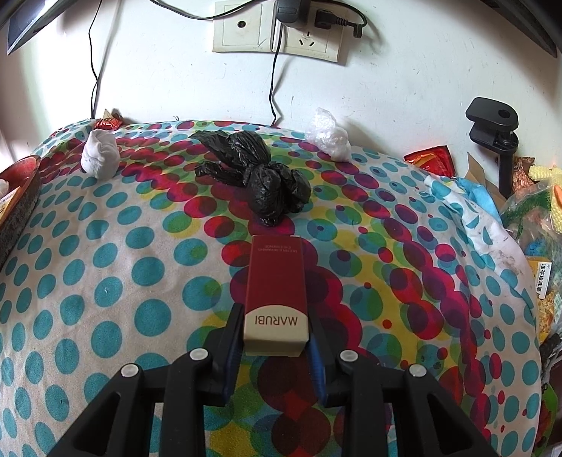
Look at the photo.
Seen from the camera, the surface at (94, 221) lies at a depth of 16.2 cm.
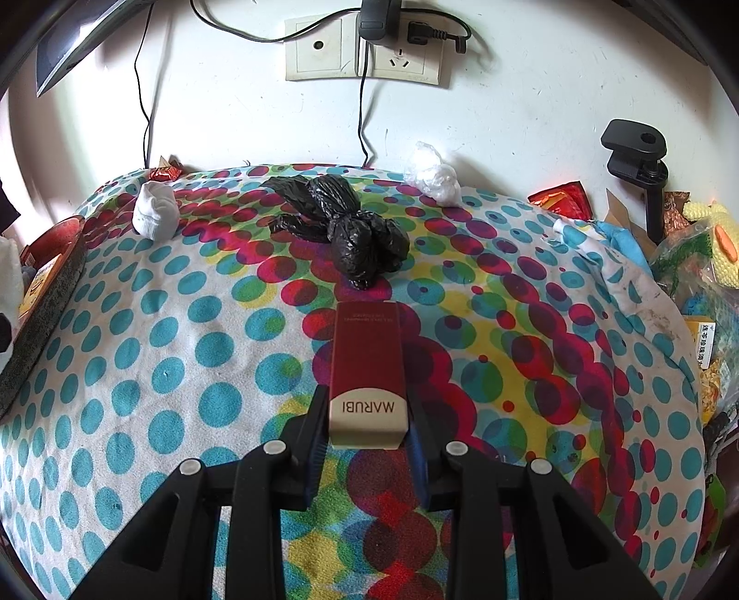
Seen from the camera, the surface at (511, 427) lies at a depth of 12.0 cm.
